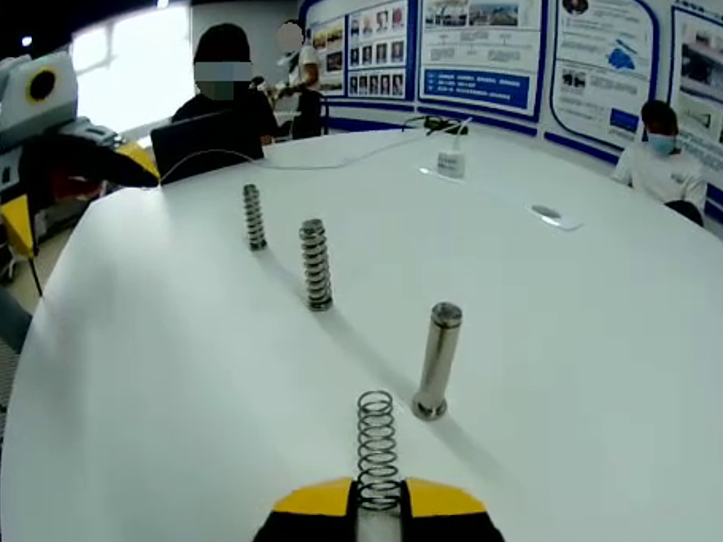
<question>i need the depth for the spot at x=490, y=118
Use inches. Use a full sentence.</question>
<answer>The z-distance from the camera to the spot at x=490, y=118 is 85.3 inches.</answer>
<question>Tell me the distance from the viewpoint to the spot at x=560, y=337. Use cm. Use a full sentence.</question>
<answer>The depth of the spot at x=560, y=337 is 18.5 centimeters.</answer>
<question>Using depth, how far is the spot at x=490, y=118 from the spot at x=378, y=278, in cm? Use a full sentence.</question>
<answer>Measured in 3D, the distance from the spot at x=490, y=118 to the spot at x=378, y=278 is 242.4 centimeters.</answer>
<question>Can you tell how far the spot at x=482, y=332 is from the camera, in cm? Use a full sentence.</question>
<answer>In camera coordinates, the spot at x=482, y=332 has a depth of 19.1 centimeters.</answer>
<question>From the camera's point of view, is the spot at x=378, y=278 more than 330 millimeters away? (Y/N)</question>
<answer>N</answer>
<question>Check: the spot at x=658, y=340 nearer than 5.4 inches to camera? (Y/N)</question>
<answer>N</answer>
